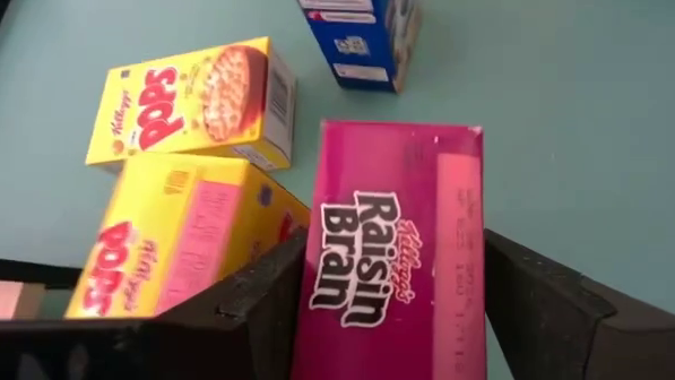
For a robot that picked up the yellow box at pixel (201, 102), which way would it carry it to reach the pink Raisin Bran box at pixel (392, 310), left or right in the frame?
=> right
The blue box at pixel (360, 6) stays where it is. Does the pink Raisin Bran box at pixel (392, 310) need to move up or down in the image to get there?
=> up
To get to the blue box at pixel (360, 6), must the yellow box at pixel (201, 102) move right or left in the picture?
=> right
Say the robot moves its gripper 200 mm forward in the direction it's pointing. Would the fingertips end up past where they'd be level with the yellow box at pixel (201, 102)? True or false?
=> True
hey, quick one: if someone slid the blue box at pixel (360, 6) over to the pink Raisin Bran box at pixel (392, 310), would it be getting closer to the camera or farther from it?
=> closer
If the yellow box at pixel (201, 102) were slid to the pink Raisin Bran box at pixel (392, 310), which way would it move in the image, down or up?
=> down
